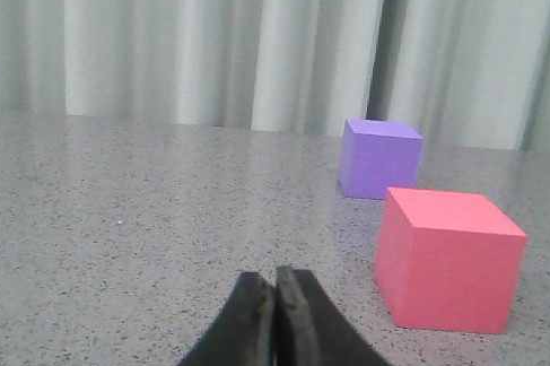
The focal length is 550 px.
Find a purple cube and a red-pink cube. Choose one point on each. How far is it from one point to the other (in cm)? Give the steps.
Purple cube: pixel (380, 157), depth ≈ 48.5 cm
Red-pink cube: pixel (450, 259), depth ≈ 29.1 cm
Gap across the image ≈ 6.2 cm
Depth gap = 48.5 − 29.1 = 19.4 cm
Straight-line distance = √(gap across the image² + depth gap²) = √(6.2² + 19.4²) = 20.4 cm
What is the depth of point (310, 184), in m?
0.520
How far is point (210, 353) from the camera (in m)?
0.084
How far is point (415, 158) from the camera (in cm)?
48.6
